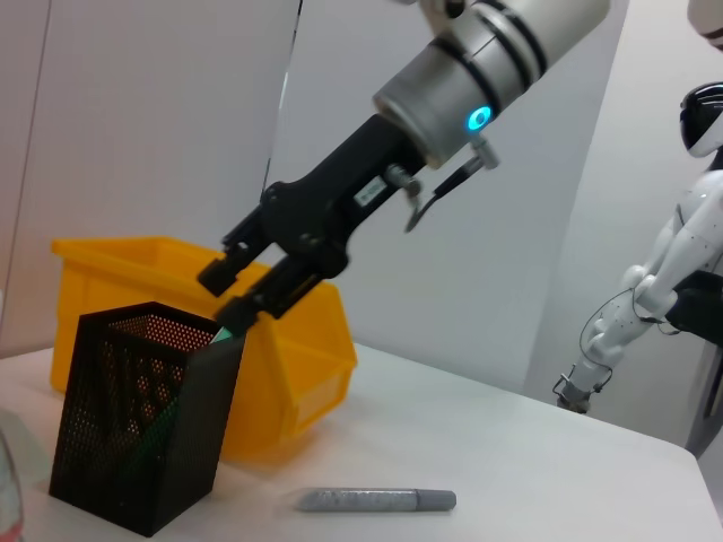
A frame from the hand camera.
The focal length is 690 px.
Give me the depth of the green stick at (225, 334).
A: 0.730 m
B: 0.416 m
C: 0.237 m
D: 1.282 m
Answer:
B: 0.416 m
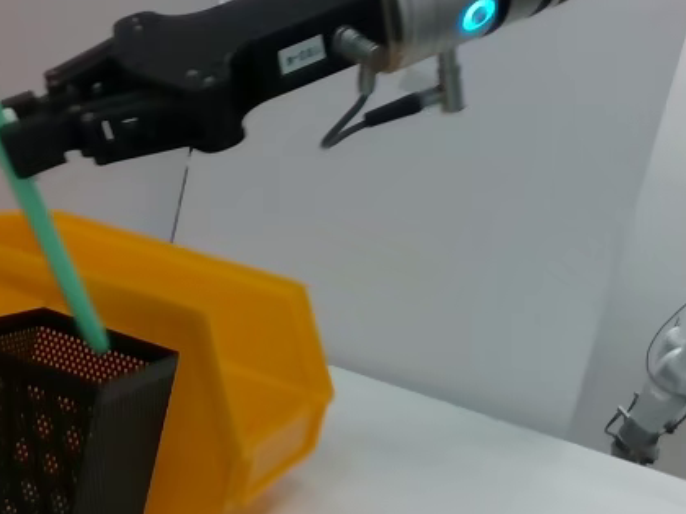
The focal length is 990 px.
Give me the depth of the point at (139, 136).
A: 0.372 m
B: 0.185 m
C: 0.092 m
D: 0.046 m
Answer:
A: 0.372 m
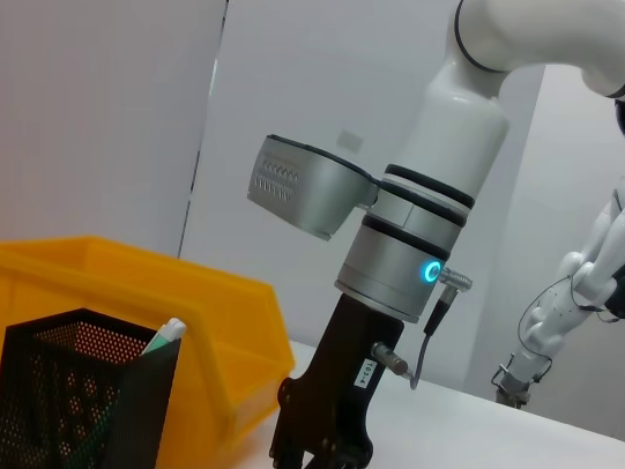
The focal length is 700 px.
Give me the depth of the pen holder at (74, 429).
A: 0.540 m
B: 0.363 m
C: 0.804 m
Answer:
B: 0.363 m
